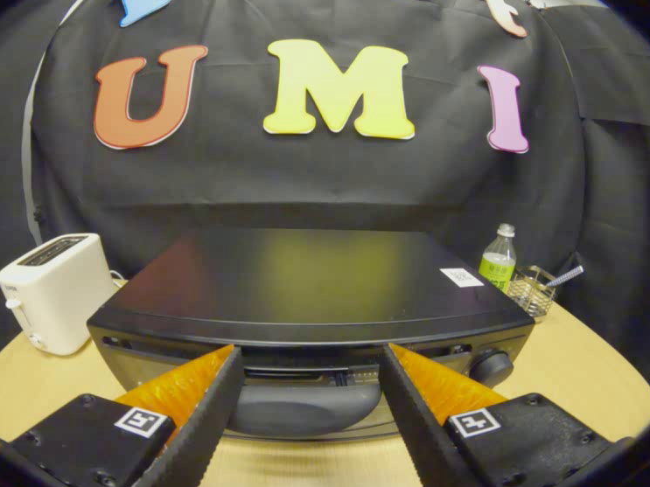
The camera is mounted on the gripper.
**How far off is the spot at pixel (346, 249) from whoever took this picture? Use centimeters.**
28.3 centimetres

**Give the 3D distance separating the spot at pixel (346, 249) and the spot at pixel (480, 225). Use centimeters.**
53.2 centimetres

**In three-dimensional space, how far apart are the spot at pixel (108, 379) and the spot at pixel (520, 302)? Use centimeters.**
69.5 centimetres

